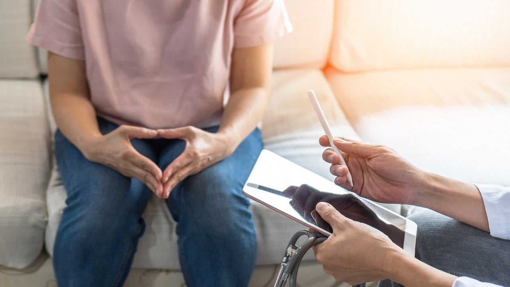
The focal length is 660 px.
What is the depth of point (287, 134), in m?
1.18
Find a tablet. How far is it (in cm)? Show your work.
Location: (313, 189)
Edges: (250, 174), (415, 235)
Apparent span = sqrt((415 - 250)^2 + (235 - 174)^2) = 176 px
Physical span: about 22.0 cm
Distance = focal length * physical span / apparent span = 660 * 22.0 / 176 = 82.5 cm
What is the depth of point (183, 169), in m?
0.93
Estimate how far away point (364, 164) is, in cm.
90.1
